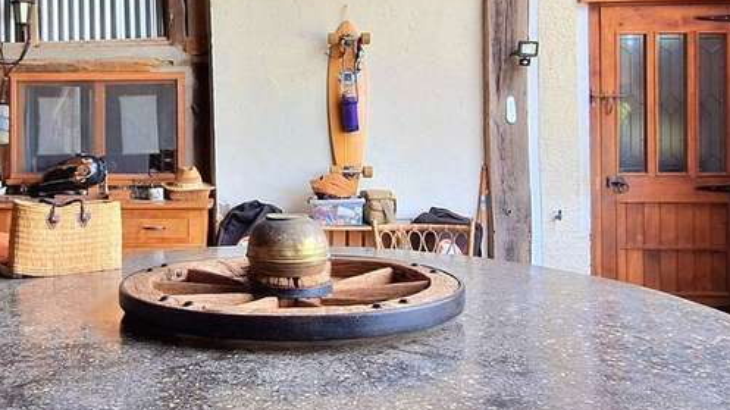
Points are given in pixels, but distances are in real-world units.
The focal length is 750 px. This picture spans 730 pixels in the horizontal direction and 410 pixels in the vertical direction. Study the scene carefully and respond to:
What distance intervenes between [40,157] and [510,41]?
322cm

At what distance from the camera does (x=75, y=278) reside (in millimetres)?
2237

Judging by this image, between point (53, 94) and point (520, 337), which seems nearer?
point (520, 337)

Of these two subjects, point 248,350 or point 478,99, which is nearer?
point 248,350

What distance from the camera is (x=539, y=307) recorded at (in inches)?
82.7

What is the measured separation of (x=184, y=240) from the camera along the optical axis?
472 cm

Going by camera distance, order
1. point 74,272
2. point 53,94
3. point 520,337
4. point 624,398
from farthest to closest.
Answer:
point 53,94
point 74,272
point 520,337
point 624,398

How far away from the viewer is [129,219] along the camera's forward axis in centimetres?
464

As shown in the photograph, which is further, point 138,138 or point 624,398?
point 138,138

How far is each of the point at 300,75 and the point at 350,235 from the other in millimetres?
1081

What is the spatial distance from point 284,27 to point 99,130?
1472mm

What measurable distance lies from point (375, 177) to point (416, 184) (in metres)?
0.27

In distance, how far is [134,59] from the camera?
4.97 m

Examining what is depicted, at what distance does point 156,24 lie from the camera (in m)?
5.01

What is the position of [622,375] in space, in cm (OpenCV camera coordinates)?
(45, 31, 158)

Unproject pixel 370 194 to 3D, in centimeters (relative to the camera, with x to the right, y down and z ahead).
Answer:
(0, -7, 478)

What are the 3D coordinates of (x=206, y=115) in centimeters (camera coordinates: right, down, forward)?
(-111, -62, 509)

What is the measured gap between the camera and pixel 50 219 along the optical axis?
88.6 inches

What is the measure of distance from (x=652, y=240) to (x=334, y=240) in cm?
213

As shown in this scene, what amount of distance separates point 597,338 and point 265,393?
811mm

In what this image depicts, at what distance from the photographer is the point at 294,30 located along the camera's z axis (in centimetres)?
487

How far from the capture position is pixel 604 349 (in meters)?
1.76

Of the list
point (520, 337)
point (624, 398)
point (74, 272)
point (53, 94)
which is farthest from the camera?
point (53, 94)
